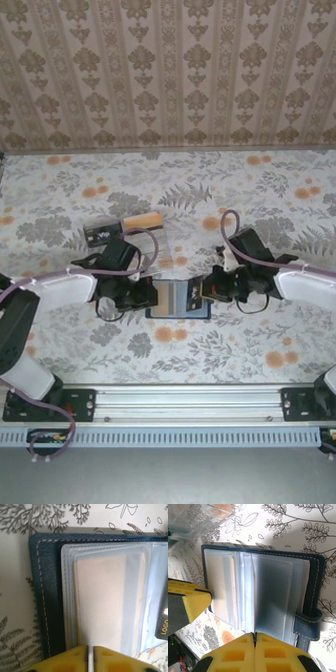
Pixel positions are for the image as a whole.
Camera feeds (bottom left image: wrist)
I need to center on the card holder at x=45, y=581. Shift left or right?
left
